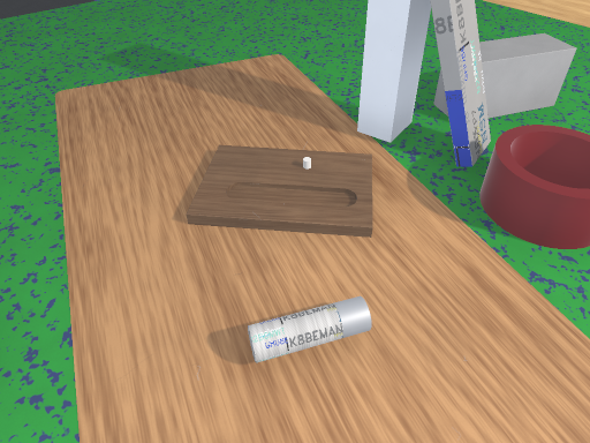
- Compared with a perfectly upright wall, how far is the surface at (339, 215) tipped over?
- 90 degrees
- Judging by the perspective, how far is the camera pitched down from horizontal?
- 42 degrees
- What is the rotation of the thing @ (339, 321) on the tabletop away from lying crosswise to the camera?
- 16 degrees
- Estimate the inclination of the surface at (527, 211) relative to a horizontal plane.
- 90 degrees
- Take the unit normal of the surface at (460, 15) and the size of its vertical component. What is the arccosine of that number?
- 69 degrees
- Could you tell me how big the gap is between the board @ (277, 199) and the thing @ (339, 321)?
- 3 in
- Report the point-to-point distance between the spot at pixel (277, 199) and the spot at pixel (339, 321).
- 5 in
